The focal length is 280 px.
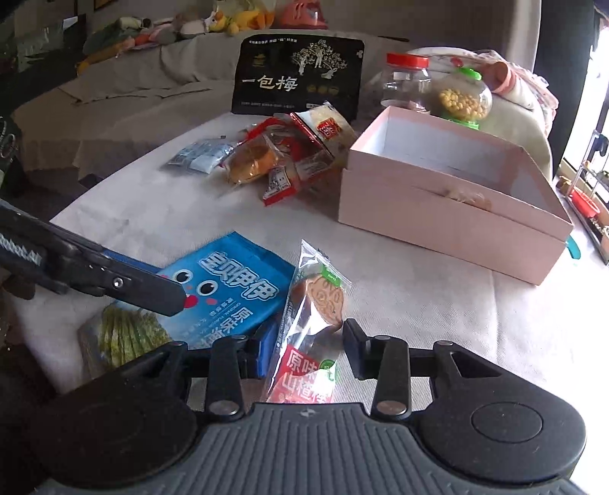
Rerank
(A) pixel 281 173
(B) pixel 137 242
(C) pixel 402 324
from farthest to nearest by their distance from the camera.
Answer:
(A) pixel 281 173, (B) pixel 137 242, (C) pixel 402 324

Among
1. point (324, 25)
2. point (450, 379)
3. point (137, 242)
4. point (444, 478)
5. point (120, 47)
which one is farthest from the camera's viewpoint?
point (120, 47)

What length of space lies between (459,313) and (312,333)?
117 mm

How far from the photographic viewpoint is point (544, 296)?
0.607 feet

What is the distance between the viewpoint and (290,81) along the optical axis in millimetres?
440

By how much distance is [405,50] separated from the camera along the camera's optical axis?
795 millimetres

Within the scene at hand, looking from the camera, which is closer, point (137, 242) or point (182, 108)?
point (137, 242)

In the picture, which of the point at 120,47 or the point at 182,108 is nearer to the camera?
the point at 182,108

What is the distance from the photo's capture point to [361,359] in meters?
0.096

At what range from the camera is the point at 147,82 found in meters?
1.158

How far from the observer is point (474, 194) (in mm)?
178

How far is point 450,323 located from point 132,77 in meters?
1.825

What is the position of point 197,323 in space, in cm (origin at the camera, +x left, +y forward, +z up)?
(6.2, 14.9, -3.8)

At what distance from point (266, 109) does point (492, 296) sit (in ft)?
1.539

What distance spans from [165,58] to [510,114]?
1500 millimetres

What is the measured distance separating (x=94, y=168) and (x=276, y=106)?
820mm

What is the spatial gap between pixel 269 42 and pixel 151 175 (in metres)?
0.337

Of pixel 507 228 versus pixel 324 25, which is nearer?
pixel 507 228

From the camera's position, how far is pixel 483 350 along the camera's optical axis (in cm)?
15.5

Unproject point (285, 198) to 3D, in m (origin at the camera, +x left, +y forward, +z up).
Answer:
(0.022, 0.274, 0.057)

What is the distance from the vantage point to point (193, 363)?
82mm

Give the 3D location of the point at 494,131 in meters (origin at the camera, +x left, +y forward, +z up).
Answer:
(-0.313, 0.365, 0.210)

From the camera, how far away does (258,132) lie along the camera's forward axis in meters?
0.364
